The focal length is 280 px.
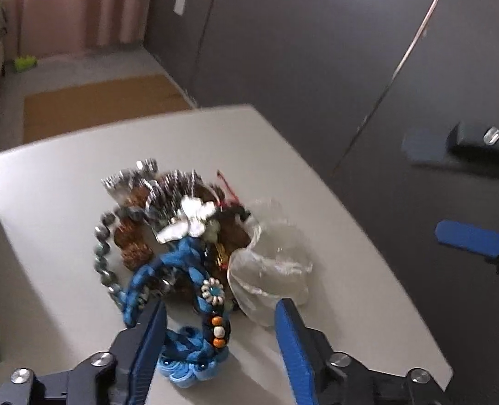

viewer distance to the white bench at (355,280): 20.9 centimeters
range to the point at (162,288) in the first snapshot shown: 13.9 centimeters
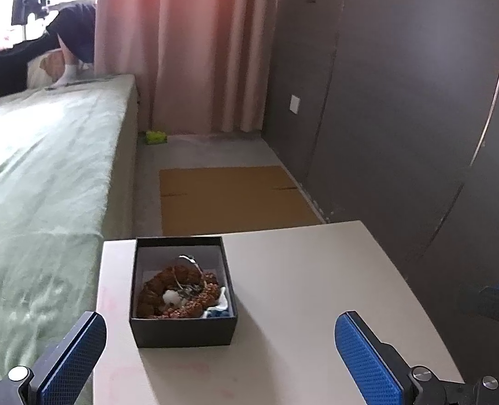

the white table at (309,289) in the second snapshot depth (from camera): 35.7 centimeters
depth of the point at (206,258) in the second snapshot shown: 34.6 centimeters
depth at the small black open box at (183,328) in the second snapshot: 24.1 centimeters
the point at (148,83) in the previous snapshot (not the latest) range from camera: 113.6 centimeters
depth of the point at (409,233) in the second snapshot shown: 76.3 centimeters
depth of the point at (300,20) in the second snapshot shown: 121.9 centimeters
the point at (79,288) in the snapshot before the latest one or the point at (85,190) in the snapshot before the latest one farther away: the point at (85,190) in the snapshot before the latest one
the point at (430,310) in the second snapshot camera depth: 65.1 centimeters
